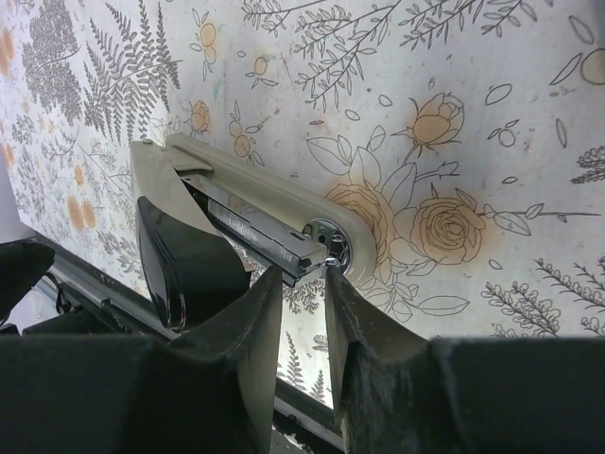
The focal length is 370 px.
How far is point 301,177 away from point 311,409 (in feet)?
0.452

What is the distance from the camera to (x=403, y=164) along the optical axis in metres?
0.142

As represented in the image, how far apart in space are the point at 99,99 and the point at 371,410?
1.059 feet

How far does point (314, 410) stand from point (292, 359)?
34mm

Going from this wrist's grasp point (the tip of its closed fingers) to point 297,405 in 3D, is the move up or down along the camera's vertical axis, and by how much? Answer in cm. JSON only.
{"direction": "down", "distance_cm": 8.9}

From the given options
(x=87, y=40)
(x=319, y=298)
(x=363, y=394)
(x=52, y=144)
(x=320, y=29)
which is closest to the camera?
(x=363, y=394)

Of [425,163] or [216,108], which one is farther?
[216,108]

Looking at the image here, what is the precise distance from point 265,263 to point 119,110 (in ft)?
0.670

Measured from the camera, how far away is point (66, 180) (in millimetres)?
390

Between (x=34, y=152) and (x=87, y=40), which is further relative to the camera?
(x=34, y=152)

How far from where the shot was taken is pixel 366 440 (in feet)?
0.219

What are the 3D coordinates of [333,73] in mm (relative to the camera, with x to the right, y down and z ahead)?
(11, -65, 152)

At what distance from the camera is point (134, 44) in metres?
0.241

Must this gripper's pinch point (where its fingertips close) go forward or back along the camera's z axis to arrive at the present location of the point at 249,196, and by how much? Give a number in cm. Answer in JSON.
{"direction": "forward", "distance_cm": 4.5}

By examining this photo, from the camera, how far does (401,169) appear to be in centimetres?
14.3

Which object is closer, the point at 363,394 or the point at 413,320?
the point at 363,394

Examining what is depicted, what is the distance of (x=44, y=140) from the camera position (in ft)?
1.330

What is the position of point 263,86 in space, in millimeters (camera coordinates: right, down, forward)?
(-21, -70, 178)

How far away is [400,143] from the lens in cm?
14.0

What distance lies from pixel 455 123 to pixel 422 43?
30 millimetres

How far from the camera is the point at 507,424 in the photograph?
0.097 feet

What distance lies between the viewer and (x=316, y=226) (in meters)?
0.162

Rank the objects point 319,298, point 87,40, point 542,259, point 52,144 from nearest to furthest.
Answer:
1. point 542,259
2. point 319,298
3. point 87,40
4. point 52,144

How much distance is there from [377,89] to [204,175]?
111mm

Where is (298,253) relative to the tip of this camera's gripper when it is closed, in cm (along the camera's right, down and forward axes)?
(-0.2, -1.0, -0.8)

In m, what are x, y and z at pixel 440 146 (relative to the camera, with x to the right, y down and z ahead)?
(0.048, -0.030, 0.131)

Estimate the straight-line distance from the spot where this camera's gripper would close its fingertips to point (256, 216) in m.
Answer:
0.035
